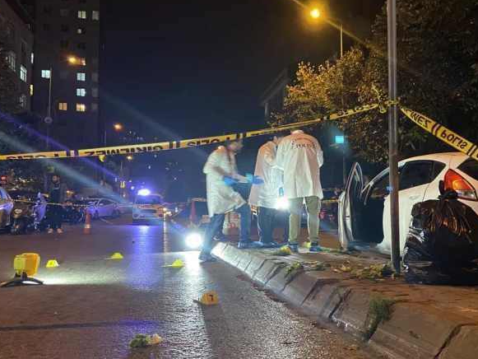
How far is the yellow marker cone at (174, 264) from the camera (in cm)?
890.6
